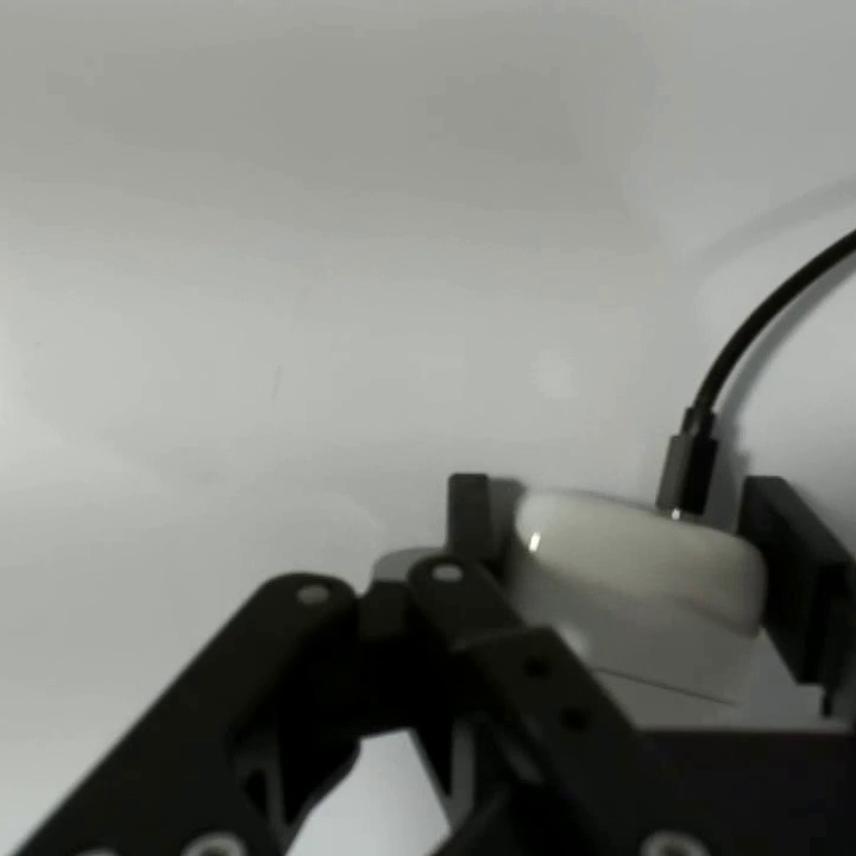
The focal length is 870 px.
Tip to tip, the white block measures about 1.7 in.
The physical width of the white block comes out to 1.1 in.
